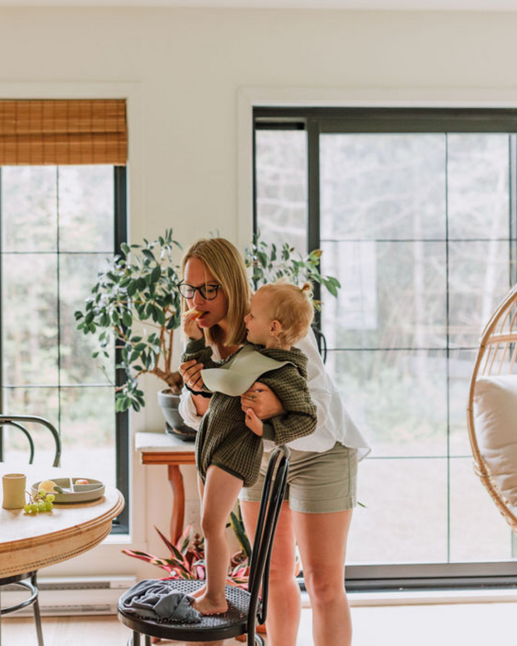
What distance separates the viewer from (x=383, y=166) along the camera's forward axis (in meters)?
3.42

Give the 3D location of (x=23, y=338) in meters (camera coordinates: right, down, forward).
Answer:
(-1.12, 0.08, 3.32)

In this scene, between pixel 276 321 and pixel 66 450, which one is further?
pixel 66 450

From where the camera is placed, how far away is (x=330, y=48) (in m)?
3.22

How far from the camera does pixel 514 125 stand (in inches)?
134

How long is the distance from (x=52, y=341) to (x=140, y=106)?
3.87 feet

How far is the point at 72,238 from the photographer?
131 inches

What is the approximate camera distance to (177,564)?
9.07 feet

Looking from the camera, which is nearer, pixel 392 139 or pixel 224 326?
pixel 224 326

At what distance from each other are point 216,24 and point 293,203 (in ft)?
2.95

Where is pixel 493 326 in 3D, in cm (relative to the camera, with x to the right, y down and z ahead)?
(83, 1, 245)

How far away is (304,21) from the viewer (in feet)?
10.5

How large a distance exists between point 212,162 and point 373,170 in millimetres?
802

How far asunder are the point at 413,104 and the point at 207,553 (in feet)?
7.91

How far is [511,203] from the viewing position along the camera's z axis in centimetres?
346

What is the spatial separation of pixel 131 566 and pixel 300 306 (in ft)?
6.16

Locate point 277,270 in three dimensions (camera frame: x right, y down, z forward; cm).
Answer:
(8, -23, 306)

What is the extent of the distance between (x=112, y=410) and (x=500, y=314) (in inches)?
73.4

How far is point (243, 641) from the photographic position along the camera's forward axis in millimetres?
2588

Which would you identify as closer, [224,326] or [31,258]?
[224,326]

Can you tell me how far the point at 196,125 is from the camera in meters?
3.20
